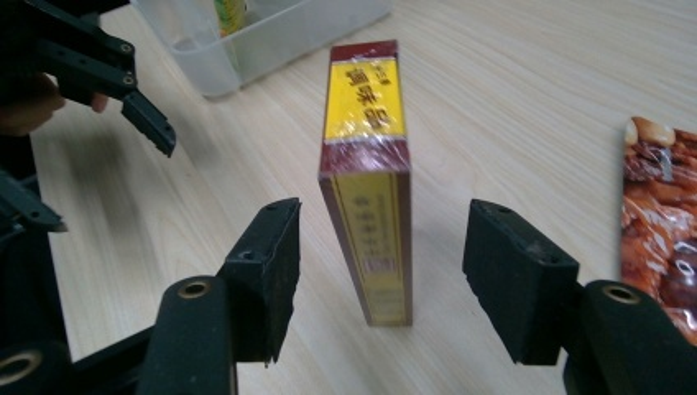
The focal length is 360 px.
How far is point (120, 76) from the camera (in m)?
0.214
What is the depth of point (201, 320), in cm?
5.8
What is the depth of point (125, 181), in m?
0.266
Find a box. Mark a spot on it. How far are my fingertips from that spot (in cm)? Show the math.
Where the fingertips would meet: pixel (376, 218), depth ≈ 11.2 cm
Box: pixel (370, 206), depth ≈ 10.3 cm
Ahead = object depth − fingertip depth = 10.3 − 11.2 = -0.9 cm
Right of the fingertips ≈ -0.2 cm
Down from the fingertips ≈ -0.4 cm
Distance = √(ahead² + right² + down²) = √((-0.9)² + (-0.2)² + (-0.4)²) = 1.0 cm
